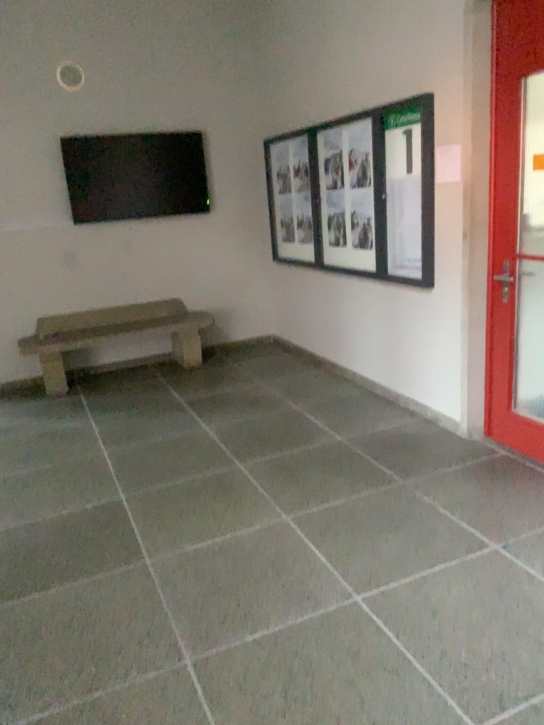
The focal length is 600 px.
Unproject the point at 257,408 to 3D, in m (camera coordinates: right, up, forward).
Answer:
(-0.10, -0.40, 4.48)

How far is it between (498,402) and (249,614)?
6.47 feet

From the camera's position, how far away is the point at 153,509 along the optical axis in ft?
10.3

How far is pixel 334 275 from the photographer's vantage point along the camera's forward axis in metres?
4.88

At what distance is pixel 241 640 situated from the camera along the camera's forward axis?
7.17 feet

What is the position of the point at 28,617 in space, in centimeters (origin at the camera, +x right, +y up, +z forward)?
(-97, -105, 241)

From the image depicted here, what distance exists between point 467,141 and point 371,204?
107 centimetres

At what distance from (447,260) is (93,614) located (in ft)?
8.72

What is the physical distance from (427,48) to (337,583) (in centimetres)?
290

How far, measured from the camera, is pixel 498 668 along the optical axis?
1.97 m

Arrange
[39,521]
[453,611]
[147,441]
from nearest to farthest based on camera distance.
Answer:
[453,611] < [39,521] < [147,441]

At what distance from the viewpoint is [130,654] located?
2160mm

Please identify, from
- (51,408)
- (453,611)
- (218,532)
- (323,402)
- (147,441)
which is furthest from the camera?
(51,408)

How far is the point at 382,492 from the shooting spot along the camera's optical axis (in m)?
3.13

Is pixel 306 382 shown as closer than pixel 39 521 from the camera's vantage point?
No

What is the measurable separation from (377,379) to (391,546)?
2049 mm

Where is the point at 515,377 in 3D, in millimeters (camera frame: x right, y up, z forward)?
(1369, -124, 3369)

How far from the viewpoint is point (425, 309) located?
3.90m

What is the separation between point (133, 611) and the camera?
7.82 ft

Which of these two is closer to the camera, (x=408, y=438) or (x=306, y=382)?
(x=408, y=438)

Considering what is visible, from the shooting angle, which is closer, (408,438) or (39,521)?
(39,521)

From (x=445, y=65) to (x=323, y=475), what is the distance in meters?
2.36

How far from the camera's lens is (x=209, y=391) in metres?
4.95
